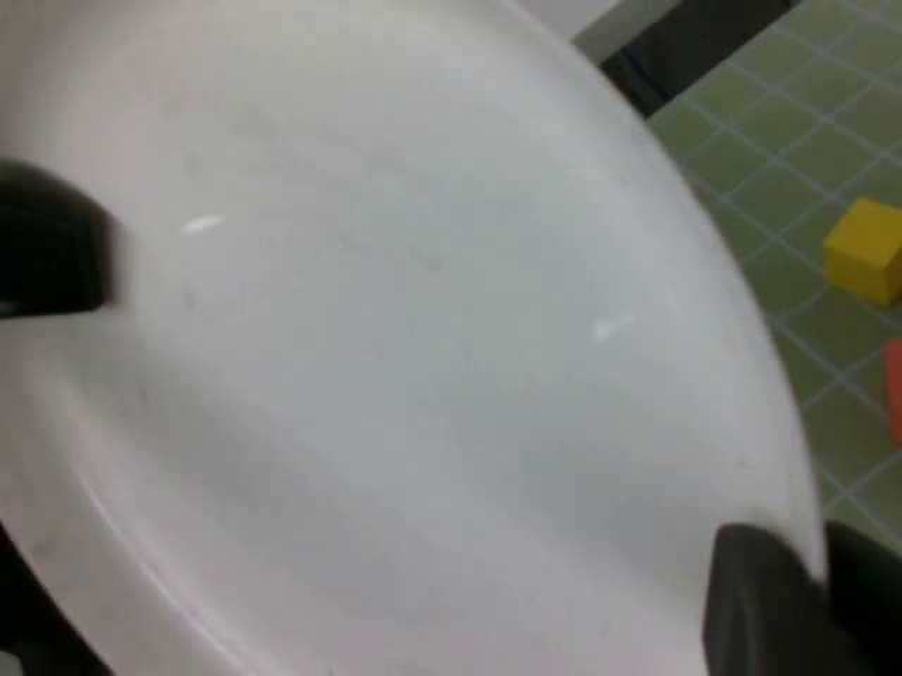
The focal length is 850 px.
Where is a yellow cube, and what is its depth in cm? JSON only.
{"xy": [867, 251], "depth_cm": 43.1}
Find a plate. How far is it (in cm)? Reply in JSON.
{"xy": [393, 352], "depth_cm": 15.4}
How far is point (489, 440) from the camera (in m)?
0.149
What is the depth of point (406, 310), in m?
0.149
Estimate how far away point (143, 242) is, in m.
0.177
